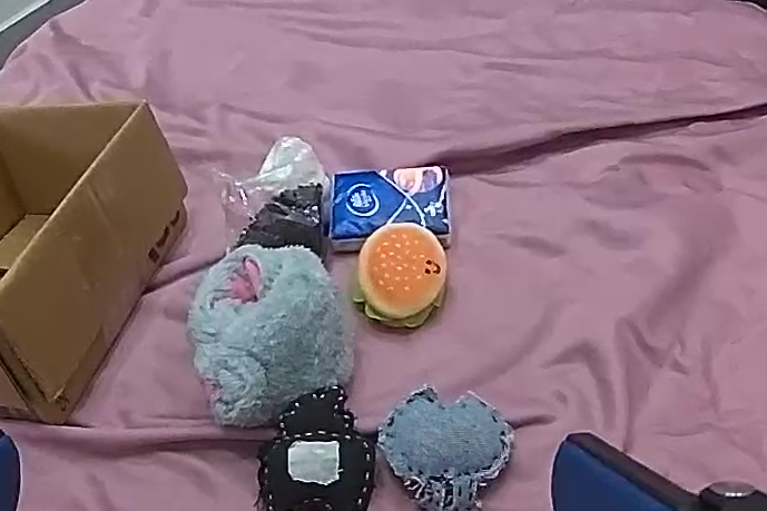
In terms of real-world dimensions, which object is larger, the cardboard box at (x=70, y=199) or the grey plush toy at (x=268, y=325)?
cardboard box
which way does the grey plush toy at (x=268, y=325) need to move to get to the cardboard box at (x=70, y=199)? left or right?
left
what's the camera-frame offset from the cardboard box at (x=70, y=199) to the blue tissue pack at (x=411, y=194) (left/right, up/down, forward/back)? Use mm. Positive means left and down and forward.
-189, -5, 52
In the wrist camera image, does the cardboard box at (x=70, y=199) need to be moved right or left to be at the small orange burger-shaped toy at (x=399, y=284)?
right
